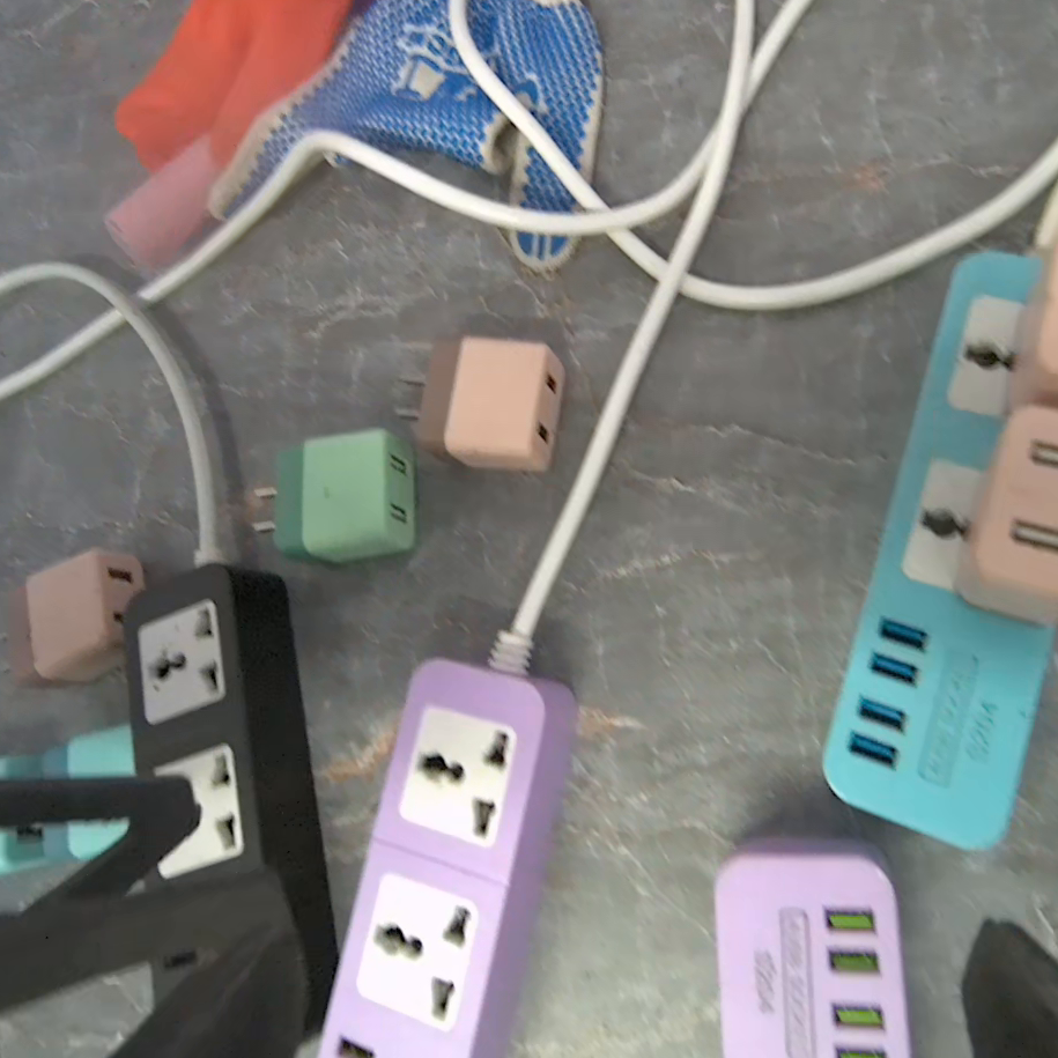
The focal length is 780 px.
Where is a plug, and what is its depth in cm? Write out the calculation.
Location: (815, 1028)
Opposite edges: (723, 1048), (909, 1038)
Size in pixels = √((909 − 723)² + (1048 − 1038)²) = 186 px
Real size ≈ 4.8 cm
Distance = focal length × real size ÷ size in pixels = 780 × 4.8 ÷ 186 = 20.1 cm
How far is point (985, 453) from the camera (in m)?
0.22
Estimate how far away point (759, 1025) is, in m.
0.21
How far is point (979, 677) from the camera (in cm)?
21.3
